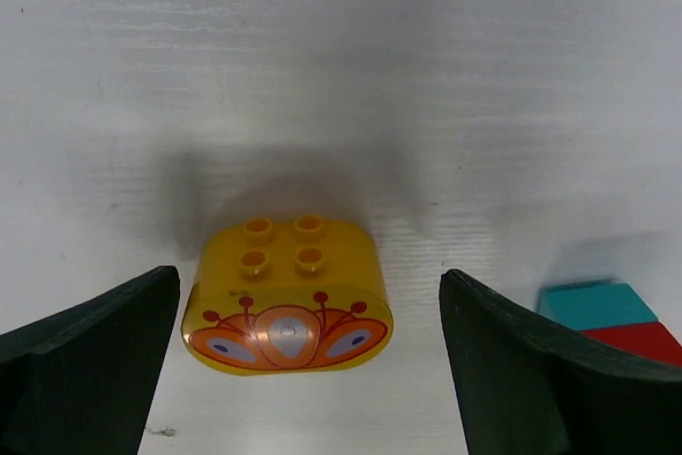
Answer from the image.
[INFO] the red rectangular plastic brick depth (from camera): 14.3 cm.
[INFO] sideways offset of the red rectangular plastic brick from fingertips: 11.2 cm right.
